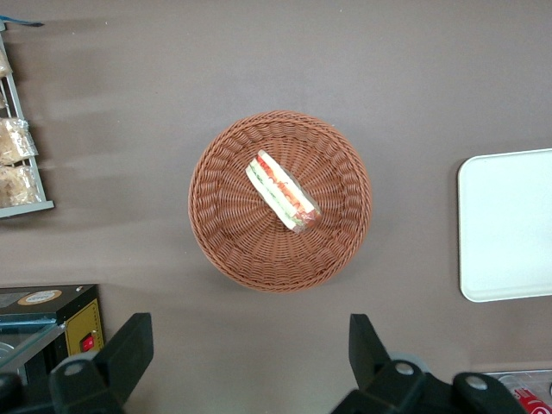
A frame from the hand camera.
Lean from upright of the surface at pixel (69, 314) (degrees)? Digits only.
2
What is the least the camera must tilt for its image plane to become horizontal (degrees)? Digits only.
8
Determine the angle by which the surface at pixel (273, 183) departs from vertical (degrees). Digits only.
46
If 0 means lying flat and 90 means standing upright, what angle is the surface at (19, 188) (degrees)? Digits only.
29
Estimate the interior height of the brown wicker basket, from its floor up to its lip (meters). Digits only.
0.05
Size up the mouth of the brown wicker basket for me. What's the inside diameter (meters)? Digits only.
0.27
